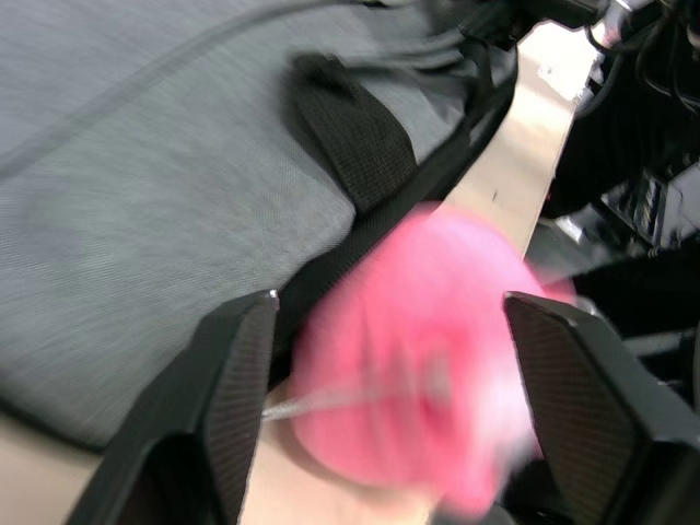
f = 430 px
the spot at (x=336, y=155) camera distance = 189 mm
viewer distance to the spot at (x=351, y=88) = 211 mm
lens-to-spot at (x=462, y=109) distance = 265 mm
